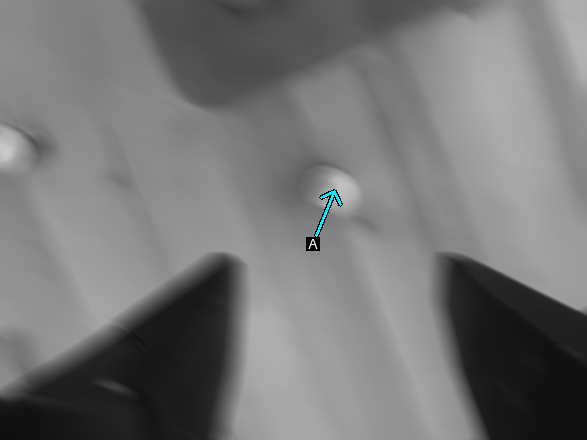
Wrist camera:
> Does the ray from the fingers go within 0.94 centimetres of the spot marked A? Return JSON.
{"estimate": false}
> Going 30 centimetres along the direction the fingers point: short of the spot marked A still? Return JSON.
{"estimate": false}
